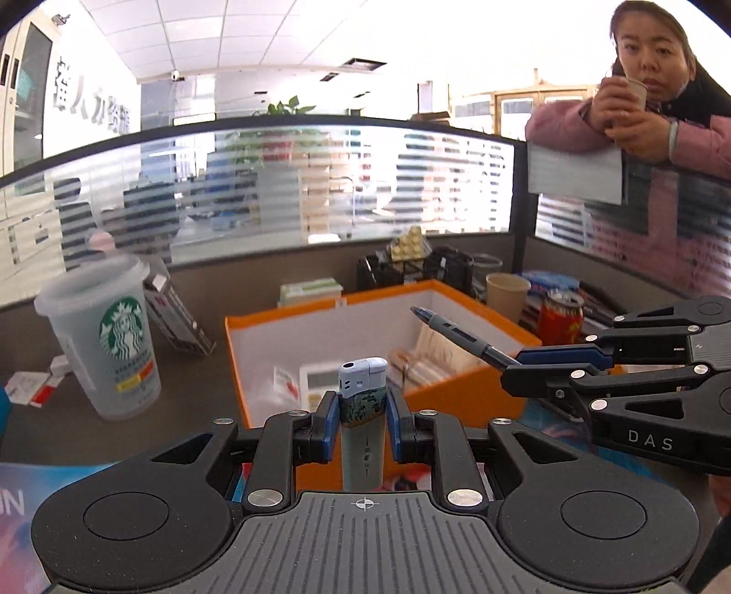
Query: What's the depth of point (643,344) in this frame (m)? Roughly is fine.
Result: 0.14 metres
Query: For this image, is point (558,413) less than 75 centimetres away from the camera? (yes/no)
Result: Yes
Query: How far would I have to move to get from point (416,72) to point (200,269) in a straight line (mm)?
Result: 5446 millimetres
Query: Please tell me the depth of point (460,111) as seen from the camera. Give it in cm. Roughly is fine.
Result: 479 centimetres
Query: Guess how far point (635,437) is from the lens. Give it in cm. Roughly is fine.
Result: 9 centimetres
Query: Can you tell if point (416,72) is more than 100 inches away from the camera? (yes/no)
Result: Yes
